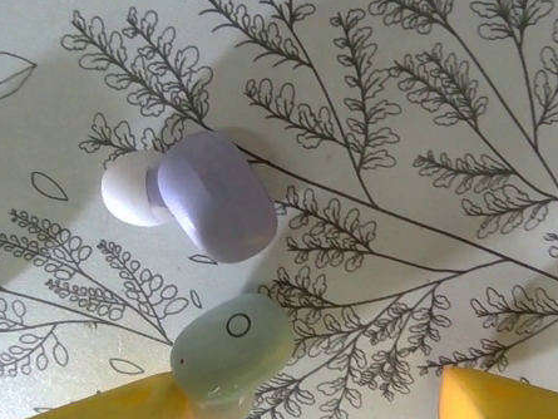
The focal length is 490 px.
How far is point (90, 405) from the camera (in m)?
0.076
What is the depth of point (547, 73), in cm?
8.2
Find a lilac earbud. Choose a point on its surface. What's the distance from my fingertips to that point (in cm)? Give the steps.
Where the fingertips would meet: at (318, 394), depth ≈ 9.3 cm
Lilac earbud: at (203, 186), depth ≈ 7.2 cm
Ahead = object depth − fingertip depth = 7.2 − 9.3 = -2.1 cm
Right of the fingertips ≈ -1.7 cm
Down from the fingertips ≈ -3.9 cm
Distance = √(ahead² + right² + down²) = √((-2.1)² + (-1.7)² + (-3.9)²) = 4.7 cm
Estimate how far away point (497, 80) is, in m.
0.082
